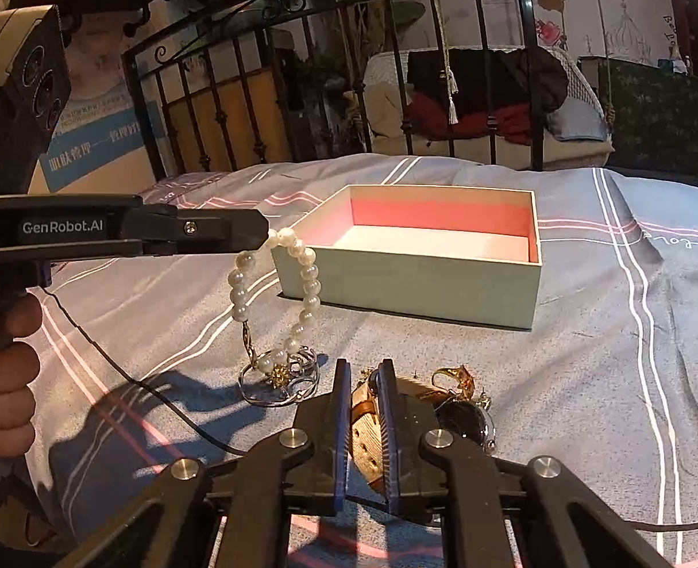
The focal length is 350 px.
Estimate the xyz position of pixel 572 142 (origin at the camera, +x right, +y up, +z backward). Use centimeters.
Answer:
(86.9, 55.2, -110.0)

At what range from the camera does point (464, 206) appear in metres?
0.333

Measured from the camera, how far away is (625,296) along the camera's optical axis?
0.655 ft

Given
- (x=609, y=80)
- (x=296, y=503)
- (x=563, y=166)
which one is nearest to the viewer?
(x=296, y=503)

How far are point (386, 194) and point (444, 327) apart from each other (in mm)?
184

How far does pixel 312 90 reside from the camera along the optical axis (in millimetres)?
2077

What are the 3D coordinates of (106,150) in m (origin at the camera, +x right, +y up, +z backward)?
(-0.811, 0.438, -0.913)

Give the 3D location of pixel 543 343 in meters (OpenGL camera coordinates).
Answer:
(0.118, -0.037, -0.191)

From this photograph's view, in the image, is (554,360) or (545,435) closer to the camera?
(545,435)

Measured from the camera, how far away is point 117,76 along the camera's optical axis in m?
0.877

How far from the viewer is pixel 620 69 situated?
1.388 metres

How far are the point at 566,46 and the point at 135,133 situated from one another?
257.7 cm

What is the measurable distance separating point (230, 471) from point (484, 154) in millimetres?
1386

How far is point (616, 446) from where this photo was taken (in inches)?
4.63

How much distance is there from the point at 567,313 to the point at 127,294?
42.0cm

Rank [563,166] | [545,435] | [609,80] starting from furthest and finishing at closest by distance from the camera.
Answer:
[609,80]
[563,166]
[545,435]

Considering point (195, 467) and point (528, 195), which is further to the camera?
point (528, 195)

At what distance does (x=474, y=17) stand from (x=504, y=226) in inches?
93.53

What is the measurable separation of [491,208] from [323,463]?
0.309 metres

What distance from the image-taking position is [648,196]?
1.070ft

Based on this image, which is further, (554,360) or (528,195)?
(528,195)

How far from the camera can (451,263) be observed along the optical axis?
211mm

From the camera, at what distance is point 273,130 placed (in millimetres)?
962
